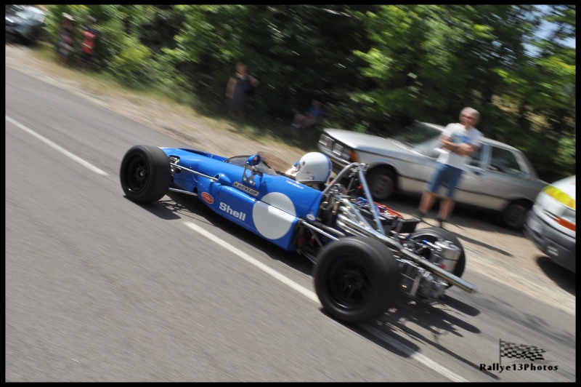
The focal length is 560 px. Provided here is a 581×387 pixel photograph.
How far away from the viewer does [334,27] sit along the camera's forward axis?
1534 centimetres

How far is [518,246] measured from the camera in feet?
29.5

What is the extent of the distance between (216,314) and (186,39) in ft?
41.2

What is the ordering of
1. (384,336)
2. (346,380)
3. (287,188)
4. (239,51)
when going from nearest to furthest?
1. (346,380)
2. (384,336)
3. (287,188)
4. (239,51)

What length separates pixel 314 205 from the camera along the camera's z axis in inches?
222

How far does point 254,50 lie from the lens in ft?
49.8

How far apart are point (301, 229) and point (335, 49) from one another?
425 inches

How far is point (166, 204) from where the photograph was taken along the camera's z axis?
6699mm

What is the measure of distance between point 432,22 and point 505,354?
8885 millimetres

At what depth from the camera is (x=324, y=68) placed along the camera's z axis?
15.5m

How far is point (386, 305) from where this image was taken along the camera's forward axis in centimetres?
447

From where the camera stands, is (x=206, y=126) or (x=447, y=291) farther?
(x=206, y=126)

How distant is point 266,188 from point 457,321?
91.5 inches

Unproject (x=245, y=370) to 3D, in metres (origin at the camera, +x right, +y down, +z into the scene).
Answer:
(-0.29, 1.16, 3.68)

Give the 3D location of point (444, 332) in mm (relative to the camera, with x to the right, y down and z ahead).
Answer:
(1365, 1230, 4957)

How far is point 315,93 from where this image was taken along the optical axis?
619 inches

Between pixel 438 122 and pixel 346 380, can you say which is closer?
pixel 346 380

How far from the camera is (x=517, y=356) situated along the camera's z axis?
4828 mm

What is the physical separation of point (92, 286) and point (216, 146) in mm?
7279

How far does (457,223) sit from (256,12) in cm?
842

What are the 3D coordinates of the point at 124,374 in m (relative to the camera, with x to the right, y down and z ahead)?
(-0.99, 1.08, 3.35)

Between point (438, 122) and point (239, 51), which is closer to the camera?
point (438, 122)

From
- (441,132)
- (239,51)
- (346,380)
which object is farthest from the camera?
(239,51)
